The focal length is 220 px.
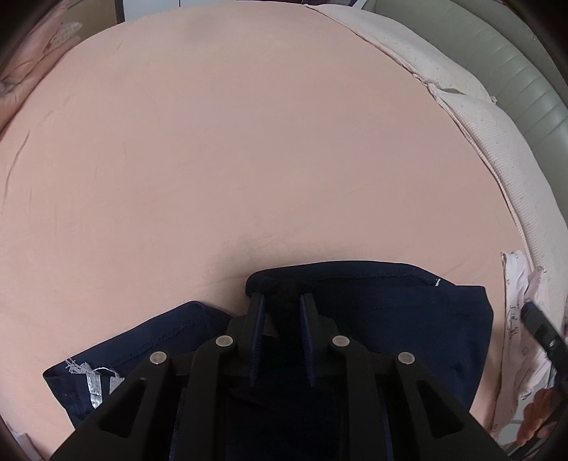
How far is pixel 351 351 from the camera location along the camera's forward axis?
67 millimetres

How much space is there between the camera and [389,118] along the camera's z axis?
0.210m

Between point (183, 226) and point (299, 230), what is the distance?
2.93 inches

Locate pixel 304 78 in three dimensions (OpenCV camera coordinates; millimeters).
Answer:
(30, -198, 208)

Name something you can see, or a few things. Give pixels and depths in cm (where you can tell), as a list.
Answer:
- pink bed sheet (249, 142): 15.8 cm
- grey-green headboard (533, 71)

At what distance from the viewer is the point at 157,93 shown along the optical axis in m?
0.167

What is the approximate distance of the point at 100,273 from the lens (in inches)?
4.16

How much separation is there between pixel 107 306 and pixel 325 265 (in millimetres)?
144

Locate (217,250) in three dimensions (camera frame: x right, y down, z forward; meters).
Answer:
(-0.037, 0.006, 0.126)

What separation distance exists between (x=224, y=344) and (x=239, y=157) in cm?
12.8

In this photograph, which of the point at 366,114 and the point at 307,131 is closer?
the point at 307,131

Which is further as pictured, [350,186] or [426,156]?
[426,156]

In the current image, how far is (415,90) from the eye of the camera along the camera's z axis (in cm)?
28.1

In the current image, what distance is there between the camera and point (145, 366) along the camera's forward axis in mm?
56

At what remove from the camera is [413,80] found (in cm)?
30.7

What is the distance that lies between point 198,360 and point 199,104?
8.18 inches

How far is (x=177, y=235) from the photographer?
0.124 meters

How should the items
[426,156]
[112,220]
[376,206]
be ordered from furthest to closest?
[426,156], [376,206], [112,220]
